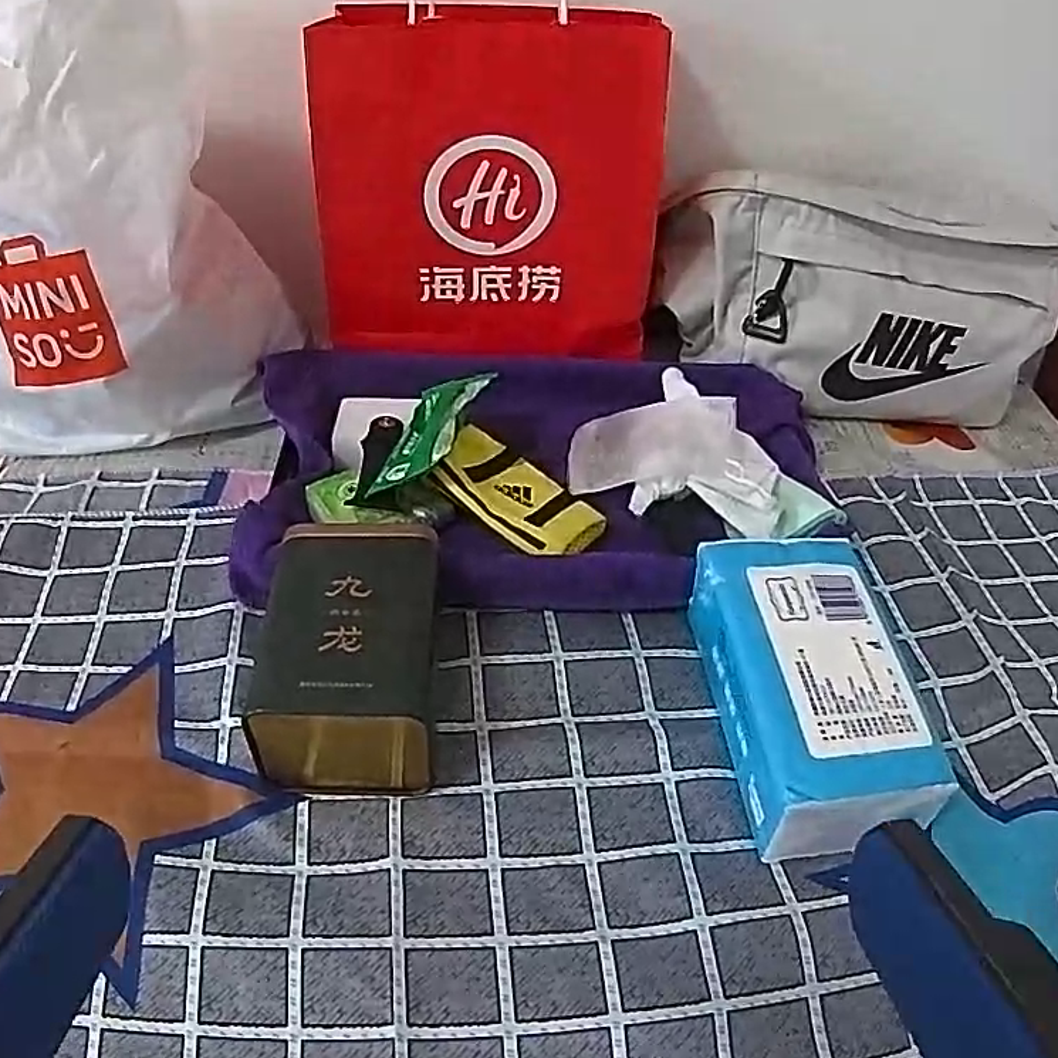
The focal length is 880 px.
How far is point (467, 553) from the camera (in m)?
0.46
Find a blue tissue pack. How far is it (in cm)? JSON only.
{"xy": [810, 692], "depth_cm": 37.1}
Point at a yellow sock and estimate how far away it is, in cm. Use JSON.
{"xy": [517, 506], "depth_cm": 49.9}
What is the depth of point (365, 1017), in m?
0.32
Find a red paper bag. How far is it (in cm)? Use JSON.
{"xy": [484, 171], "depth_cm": 51.6}
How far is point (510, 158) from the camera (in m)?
0.51
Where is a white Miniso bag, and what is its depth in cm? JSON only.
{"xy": [63, 246], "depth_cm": 43.5}
